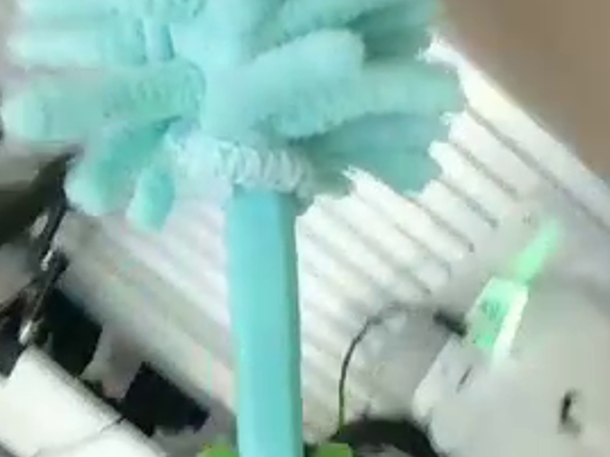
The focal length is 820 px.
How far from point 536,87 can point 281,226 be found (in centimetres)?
37.4

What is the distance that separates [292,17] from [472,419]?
1.764 ft

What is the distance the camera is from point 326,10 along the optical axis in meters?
0.11

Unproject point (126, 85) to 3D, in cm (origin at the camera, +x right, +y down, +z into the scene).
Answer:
(-2.4, -2.0, 11.0)

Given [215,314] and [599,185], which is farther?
[215,314]

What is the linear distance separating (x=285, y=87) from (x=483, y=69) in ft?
1.24

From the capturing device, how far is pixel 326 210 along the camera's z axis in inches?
27.69

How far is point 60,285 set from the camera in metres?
0.85

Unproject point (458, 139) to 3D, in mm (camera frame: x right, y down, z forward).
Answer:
(120, -70, 633)

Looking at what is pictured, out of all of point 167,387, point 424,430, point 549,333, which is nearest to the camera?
point 549,333

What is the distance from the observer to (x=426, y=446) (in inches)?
28.99

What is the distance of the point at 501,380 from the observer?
1.916 feet

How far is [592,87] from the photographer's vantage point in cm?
44.1

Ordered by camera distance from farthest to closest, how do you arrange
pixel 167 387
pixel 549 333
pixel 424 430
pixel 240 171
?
pixel 167 387 → pixel 424 430 → pixel 549 333 → pixel 240 171

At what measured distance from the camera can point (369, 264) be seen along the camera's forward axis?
71.2 centimetres

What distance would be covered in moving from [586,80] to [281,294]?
14.73 inches

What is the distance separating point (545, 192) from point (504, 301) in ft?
0.31

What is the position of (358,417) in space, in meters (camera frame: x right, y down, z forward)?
(0.054, 0.185, 0.791)

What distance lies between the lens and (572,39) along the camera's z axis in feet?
1.42

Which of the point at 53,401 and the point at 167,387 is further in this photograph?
the point at 167,387

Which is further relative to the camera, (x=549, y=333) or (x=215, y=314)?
(x=215, y=314)

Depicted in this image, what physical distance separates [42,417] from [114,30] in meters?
0.77

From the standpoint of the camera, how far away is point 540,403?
536mm
